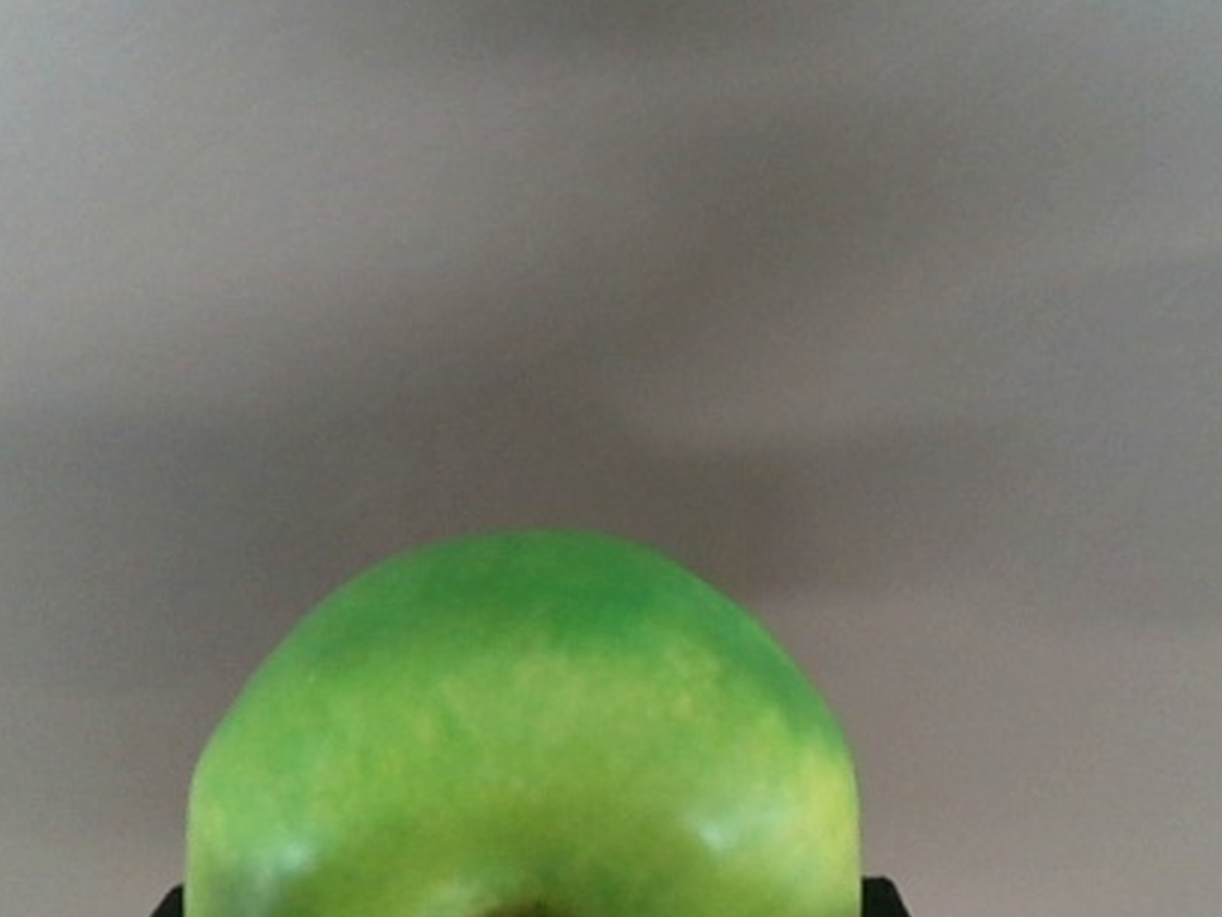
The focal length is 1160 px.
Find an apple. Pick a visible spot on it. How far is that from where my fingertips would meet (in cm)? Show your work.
Where the fingertips would meet: pixel (534, 912), depth ≈ 16.4 cm
Apple: pixel (527, 852), depth ≈ 11.6 cm
Ahead = object depth - fingertip depth = 11.6 - 16.4 = -4.8 cm
Right of the fingertips ≈ 0.2 cm
Down from the fingertips ≈ -2.3 cm
Distance = √(ahead² + right² + down²) = √((-4.8)² + 0.2² + (-2.3)²) = 5.3 cm
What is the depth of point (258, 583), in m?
0.285
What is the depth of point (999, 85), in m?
0.205
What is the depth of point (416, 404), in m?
0.256
